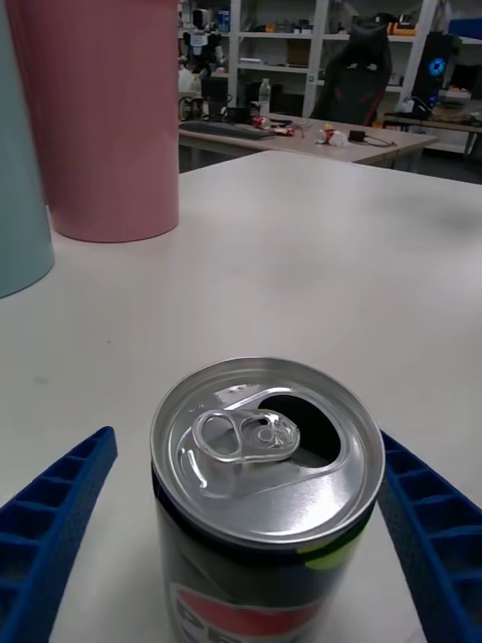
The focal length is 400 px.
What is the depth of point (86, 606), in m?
0.146
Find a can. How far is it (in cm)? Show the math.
Location: (266, 472)
Opposite edges: (156, 500), (375, 500)
Apparent size = 375 - 156 = 219 px
Physical size: about 4.5 cm
Distance = focal length * physical size / apparent size = 400 * 4.5 / 219 = 8.2 cm
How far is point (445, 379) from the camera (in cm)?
27.1
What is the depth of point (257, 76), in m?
6.663
